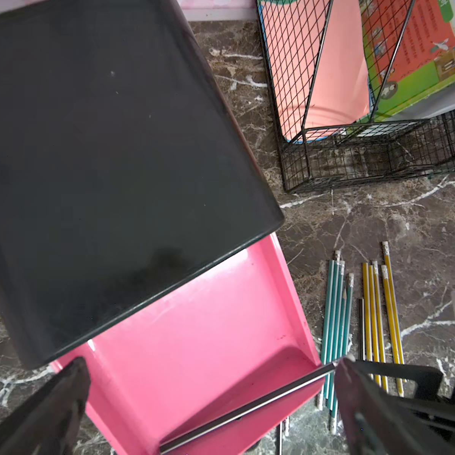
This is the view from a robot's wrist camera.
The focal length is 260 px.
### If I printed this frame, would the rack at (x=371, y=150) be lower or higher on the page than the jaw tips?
Higher.

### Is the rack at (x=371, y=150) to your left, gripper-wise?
No.

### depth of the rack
41.0 centimeters.

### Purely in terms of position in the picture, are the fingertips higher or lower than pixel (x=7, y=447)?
Higher.

